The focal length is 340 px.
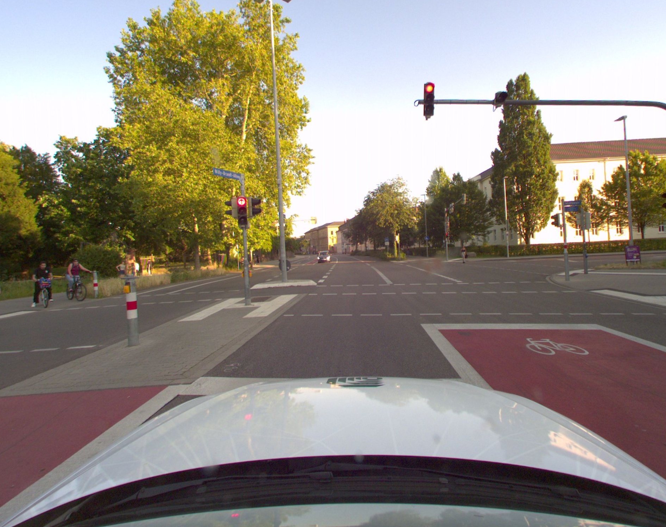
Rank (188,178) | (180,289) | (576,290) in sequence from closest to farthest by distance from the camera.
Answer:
1. (576,290)
2. (180,289)
3. (188,178)

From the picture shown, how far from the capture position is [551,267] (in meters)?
21.9

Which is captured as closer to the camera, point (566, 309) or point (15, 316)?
point (566, 309)

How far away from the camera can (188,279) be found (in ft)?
79.8

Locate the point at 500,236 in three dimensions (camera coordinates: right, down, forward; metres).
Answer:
(28.53, -4.45, 56.23)

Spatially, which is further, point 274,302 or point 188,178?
point 188,178

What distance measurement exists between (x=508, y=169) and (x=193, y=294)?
3749 centimetres

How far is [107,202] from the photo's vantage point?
43.6 metres

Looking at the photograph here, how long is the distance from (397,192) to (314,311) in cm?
3609

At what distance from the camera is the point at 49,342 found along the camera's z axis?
23.7ft

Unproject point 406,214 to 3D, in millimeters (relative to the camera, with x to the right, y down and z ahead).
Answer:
(8964, -5796, 40453)

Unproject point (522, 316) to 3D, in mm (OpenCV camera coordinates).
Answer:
(4193, 1154, 7345)

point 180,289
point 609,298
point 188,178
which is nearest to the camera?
point 609,298

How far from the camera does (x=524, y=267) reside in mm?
22667

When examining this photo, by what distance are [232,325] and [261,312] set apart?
4.65 feet

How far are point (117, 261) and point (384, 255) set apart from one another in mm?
33296

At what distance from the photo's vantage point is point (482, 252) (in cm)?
4306

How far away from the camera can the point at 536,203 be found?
36853 mm

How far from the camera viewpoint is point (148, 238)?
203 feet

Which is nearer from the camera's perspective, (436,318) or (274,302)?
(436,318)

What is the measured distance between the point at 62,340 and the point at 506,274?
18430mm

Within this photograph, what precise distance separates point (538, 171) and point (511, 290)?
1219 inches

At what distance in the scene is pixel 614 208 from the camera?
3926 cm
